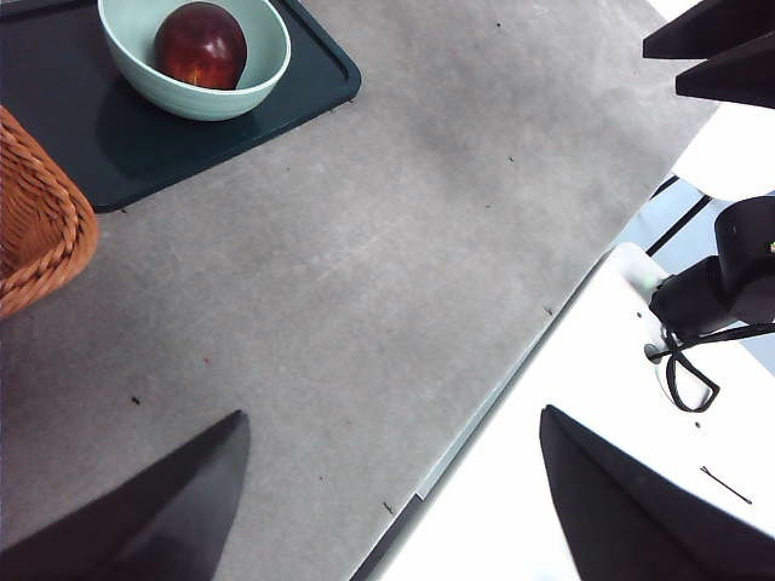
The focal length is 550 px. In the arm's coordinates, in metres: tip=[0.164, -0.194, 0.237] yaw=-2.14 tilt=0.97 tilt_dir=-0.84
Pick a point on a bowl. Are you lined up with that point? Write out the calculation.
Bowl: at (259, 67)
Going straight down, the gripper lands at: (249, 550)
Gap right in the image ≈ -0.044 m
Gap up in the image ≈ 0.316 m
Image right, in the arm's axes = (cos(yaw), sin(yaw)) = (cos(-2.14), sin(-2.14)) = (-0.539, -0.842)
Image up, in the arm's axes = (-sin(yaw), cos(yaw)) = (0.842, -0.539)
Move = gap right * image right + gap up * image up = -0.044 * (-0.539, -0.842) + 0.316 * (0.842, -0.539) = (0.290, -0.133) m
Goal = tip + move = (0.164, -0.194) + (0.290, -0.133) = (0.454, -0.327) m
Distance to move = sqrt(0.290^2 + (-0.133)^2) = 0.319 m
Lined up (within 0.02 m)? 0.319 >= 0.02, so no
